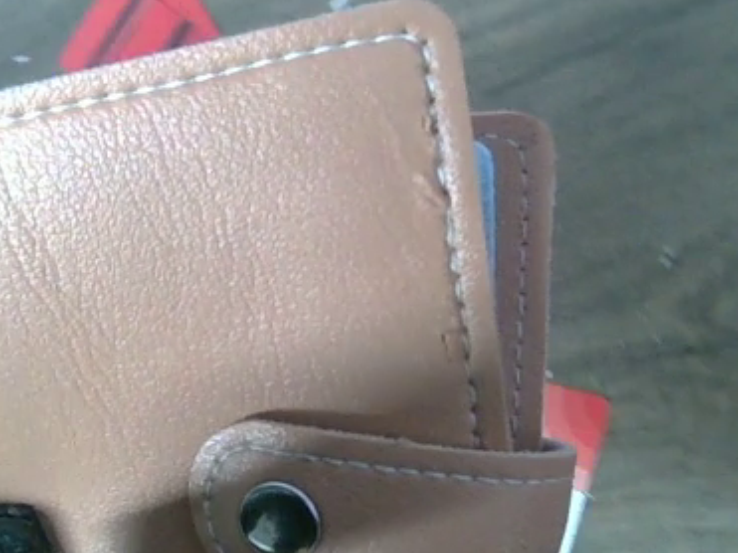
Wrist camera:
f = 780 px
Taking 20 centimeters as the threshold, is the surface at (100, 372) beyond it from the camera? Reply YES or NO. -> NO
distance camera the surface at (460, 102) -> Roughly 8.0 centimeters from the viewpoint.
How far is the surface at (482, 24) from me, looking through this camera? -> It's about 28.9 centimeters away.
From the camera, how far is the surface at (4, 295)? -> Roughly 9.0 centimeters.
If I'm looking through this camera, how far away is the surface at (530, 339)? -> Maybe 9.2 centimeters.
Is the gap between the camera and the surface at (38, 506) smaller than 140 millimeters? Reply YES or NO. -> YES
